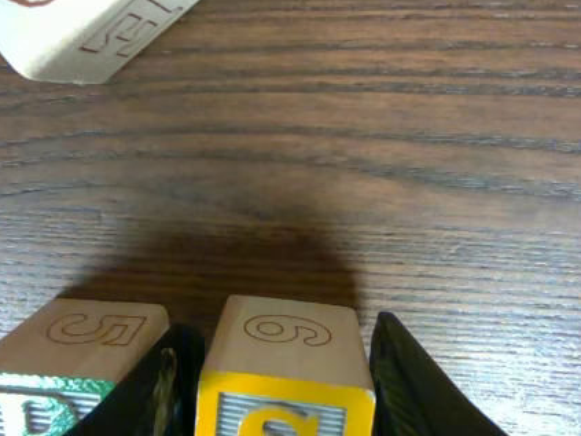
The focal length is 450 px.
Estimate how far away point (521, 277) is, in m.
0.10
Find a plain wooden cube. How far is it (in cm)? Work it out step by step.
Location: (285, 374)
Edges: (205, 365), (367, 365)
Span in the image = 367 - 205 = 162 px
Physical span ≈ 2.9 cm
Distance from the camera = focal length × physical span / span in the image = 450 × 2.9 / 162 = 8.1 cm
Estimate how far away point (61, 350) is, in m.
0.09
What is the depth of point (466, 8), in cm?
9.1
